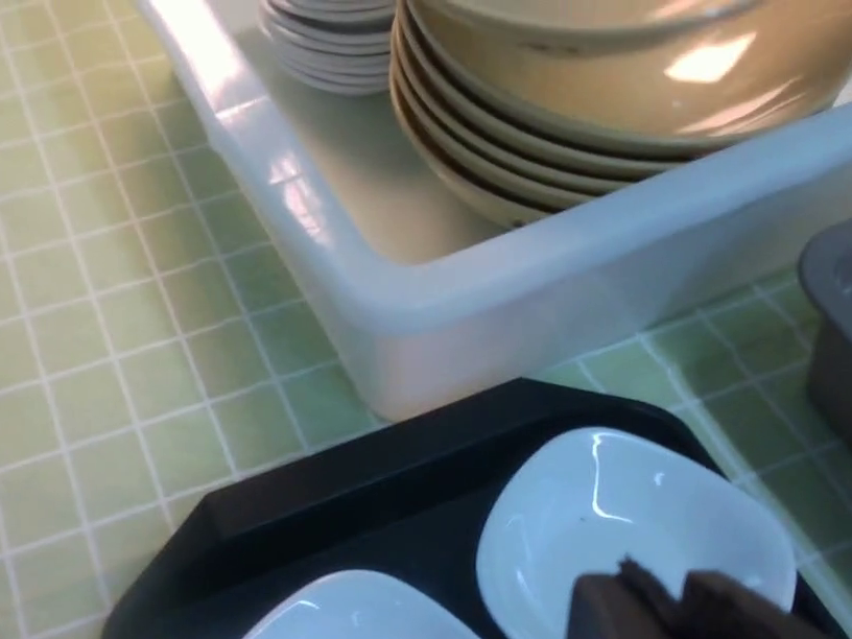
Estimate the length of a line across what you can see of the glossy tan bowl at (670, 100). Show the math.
True span ~ 15.7 cm
Edge pixels: (454, 78), (848, 78)
Span in the image = 848 - 454 = 394 px
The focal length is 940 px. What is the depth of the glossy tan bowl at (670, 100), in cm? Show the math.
Depth = focal length * true span / span in the image = 940 * 15.7 / 394 = 37.5 cm
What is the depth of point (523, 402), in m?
0.423
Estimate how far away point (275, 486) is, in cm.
40.2
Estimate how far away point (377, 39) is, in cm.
51.4
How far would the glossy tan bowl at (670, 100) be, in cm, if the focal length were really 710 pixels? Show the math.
Depth = focal length * true span / span in the image = 710 * 15.7 / 394 = 28.3 cm
